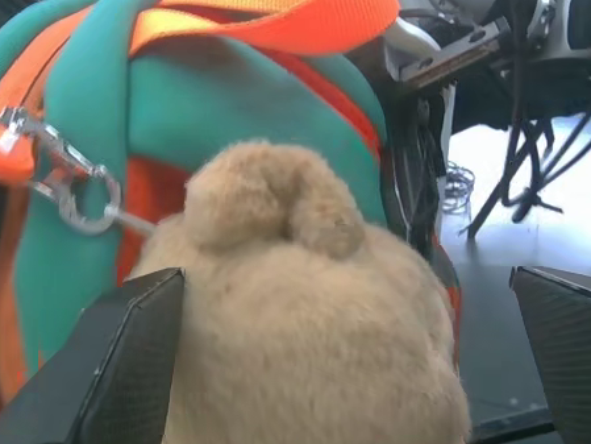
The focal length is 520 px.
distance from camera to the spot at 154,135? Answer in m. Digits only.
0.121

How far is the spot at 65,91 away from the spot at 203,276? Answer in m. Digits only.
0.056

what is distance of the spot at 17,149 to the camera
Answer in m. Digits only.
0.101

Ranking the spot at 65,91 and the spot at 334,228 by distance from the camera, which comes out farther?
spot at 65,91

